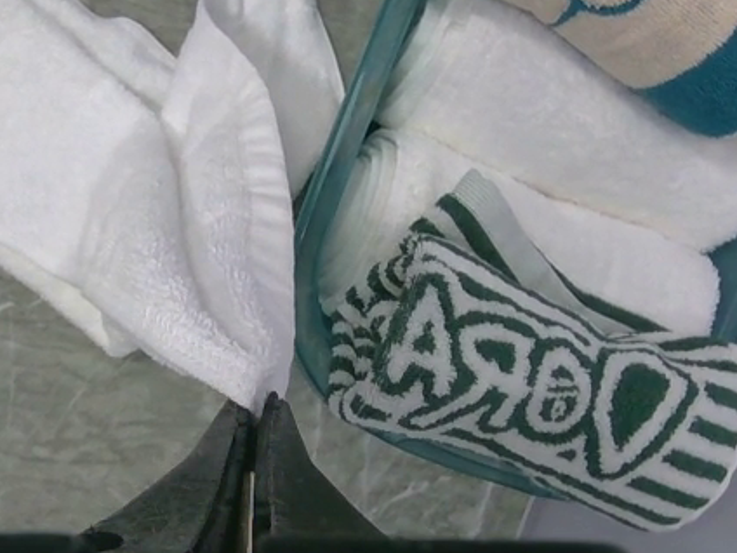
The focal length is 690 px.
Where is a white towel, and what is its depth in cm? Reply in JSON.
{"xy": [485, 80], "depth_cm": 31.6}
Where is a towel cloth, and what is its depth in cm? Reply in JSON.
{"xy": [451, 357], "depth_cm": 26.3}
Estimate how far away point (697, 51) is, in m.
0.28
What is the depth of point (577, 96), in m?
0.32
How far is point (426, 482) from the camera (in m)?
0.43
